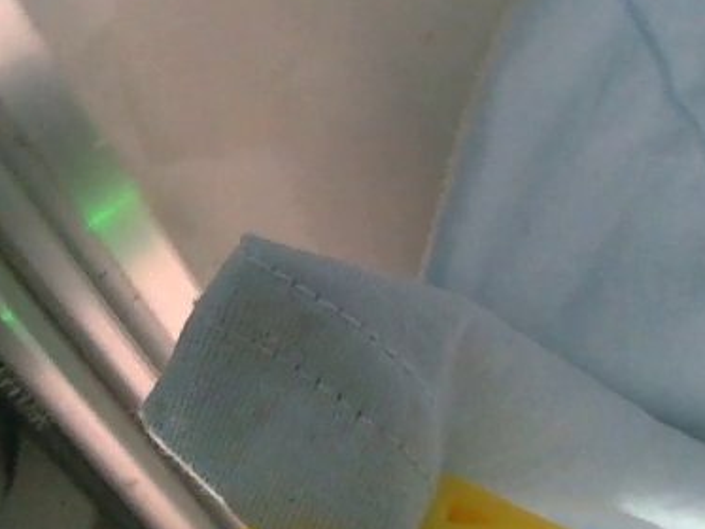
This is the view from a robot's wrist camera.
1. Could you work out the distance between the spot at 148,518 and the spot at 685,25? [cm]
18.2
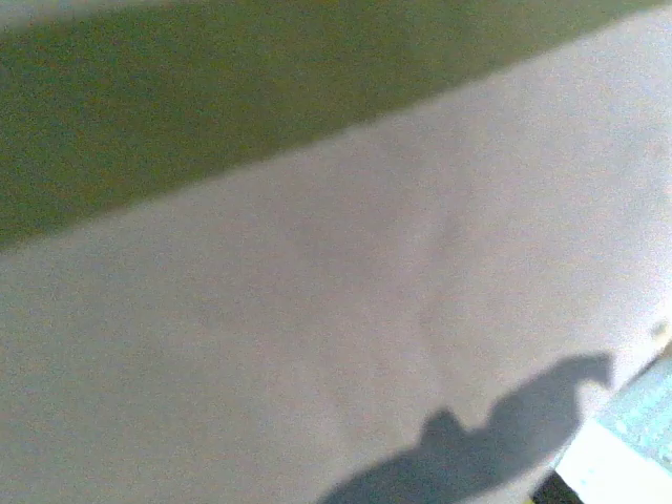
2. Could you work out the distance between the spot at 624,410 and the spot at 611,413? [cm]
1.2
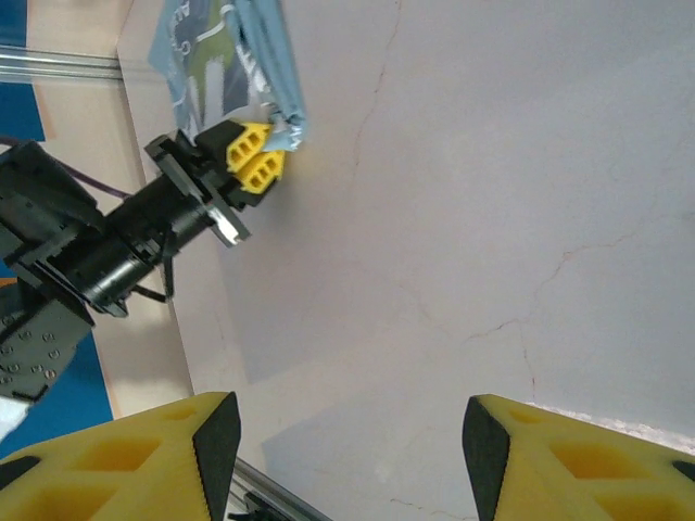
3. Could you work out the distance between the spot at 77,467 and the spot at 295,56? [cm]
35.0
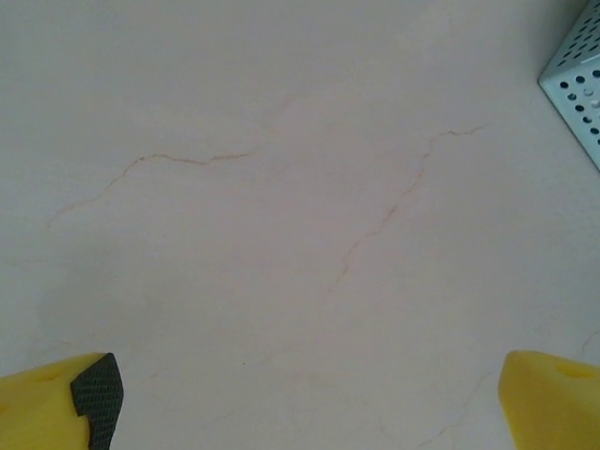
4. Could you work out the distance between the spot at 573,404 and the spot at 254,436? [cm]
24.1
